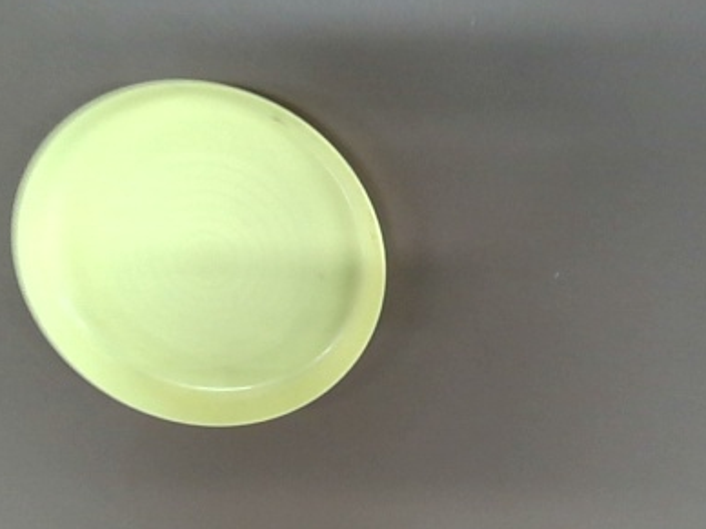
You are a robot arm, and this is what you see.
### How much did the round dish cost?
The photo doesn't show its price, so I can't tell.

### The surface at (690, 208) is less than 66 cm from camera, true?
yes

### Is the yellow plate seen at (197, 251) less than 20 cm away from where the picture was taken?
no

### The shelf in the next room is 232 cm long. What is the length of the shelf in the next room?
The shelf in the next room is 232 cm long.

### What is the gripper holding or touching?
No gripper is visible in the photo, and nothing is seen being held.

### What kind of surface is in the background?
A plain grey surface

